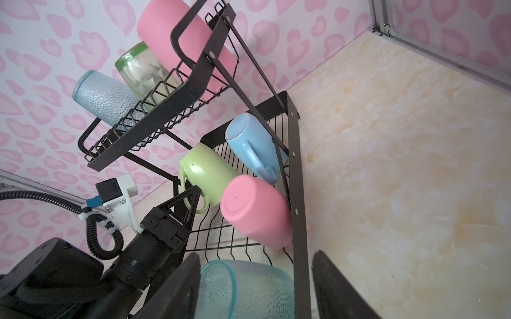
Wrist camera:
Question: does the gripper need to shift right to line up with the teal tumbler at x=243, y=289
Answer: nope

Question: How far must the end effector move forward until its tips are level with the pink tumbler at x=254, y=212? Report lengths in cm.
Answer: roughly 9.9 centimetres

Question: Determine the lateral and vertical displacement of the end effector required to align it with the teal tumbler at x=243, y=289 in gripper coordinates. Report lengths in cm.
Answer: left: 1.0 centimetres, down: 8.1 centimetres

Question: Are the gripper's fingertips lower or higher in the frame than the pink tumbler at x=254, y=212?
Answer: lower

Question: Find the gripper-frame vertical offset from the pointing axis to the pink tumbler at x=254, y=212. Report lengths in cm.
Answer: down: 5.7 centimetres

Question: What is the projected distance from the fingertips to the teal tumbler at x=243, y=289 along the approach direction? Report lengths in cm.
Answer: roughly 3.2 centimetres

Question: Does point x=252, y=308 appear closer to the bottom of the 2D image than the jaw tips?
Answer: yep

